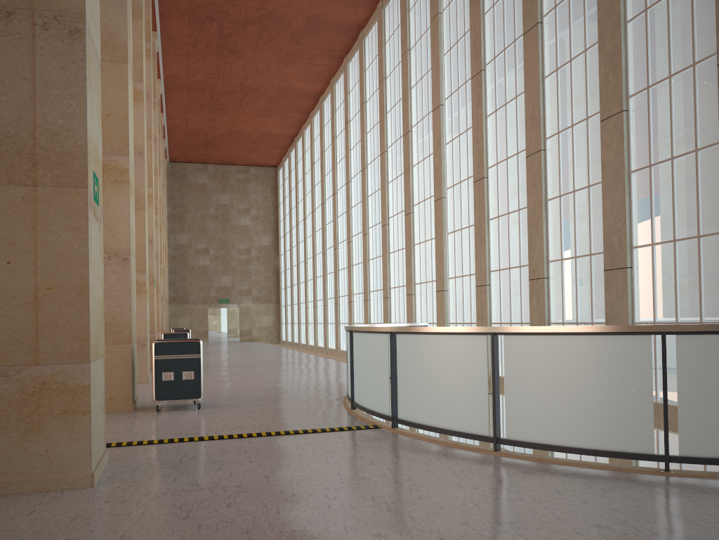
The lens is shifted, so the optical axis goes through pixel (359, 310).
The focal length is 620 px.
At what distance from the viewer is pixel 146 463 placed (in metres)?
8.47

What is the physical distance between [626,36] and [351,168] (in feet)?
76.2

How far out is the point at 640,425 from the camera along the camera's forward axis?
7.56 metres

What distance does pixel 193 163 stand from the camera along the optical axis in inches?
2353

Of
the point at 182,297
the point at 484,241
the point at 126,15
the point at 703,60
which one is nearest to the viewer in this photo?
the point at 703,60

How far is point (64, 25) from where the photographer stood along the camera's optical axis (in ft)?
24.0

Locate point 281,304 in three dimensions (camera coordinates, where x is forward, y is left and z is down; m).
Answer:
(61.30, 7.65, -0.59)

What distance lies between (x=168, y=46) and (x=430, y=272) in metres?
21.2

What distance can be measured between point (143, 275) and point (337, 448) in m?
13.1

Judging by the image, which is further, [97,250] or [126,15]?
[126,15]

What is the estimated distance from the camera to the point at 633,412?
24.9 ft

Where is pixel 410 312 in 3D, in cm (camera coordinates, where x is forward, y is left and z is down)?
(2683, -220, 8)

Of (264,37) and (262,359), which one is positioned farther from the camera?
(264,37)

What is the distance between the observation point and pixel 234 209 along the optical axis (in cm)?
6109

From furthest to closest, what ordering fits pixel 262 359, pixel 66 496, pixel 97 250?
pixel 262 359, pixel 97 250, pixel 66 496

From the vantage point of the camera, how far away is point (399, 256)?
28443mm

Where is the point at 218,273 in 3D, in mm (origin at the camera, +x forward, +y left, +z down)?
(60503, 13777, -3591)

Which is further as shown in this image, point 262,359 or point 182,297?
point 182,297

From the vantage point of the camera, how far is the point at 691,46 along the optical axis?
12.2 metres

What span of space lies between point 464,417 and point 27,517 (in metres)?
5.72

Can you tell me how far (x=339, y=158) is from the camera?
38.7 meters

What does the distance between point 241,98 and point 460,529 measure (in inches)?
1644

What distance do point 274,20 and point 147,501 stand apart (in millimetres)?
30495
